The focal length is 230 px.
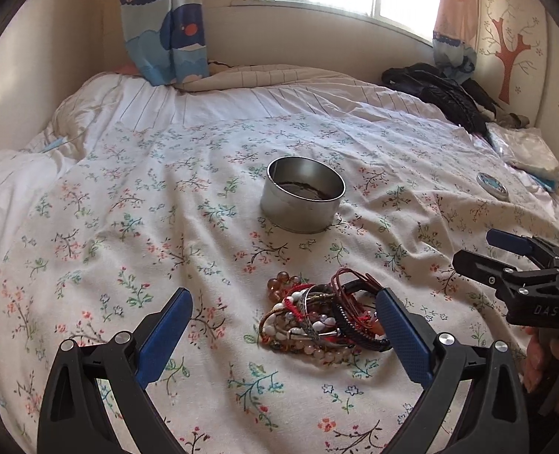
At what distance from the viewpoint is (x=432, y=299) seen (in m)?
0.20

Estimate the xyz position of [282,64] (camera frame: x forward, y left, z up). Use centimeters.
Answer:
(82.4, -1.0, 71.5)

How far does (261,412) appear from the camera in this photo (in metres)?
0.11

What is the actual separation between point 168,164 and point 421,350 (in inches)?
16.87

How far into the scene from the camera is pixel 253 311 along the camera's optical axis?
0.19 m

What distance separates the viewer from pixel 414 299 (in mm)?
196

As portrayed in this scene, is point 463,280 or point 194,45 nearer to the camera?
point 463,280

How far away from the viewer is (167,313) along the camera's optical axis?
86mm

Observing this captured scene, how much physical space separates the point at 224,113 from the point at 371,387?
66.9 cm

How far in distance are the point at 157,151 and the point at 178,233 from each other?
241mm

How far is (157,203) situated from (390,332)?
12.50 inches

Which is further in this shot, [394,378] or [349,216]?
[349,216]

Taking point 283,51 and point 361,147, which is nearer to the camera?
point 361,147

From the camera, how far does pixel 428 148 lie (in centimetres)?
45.8

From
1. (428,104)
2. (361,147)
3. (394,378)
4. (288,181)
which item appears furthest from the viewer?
(428,104)

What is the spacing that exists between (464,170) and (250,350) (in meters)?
0.59

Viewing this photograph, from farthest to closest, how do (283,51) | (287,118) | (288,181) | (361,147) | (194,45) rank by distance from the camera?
(283,51), (194,45), (287,118), (361,147), (288,181)

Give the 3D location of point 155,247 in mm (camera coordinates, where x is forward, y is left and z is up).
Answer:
(232, 141, -23)

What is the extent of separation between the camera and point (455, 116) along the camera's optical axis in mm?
676

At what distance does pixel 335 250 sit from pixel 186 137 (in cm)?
41.5

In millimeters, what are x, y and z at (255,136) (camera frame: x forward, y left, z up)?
(451, 51, 189)

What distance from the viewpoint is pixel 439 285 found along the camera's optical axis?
0.20 metres

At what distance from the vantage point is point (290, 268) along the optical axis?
229mm
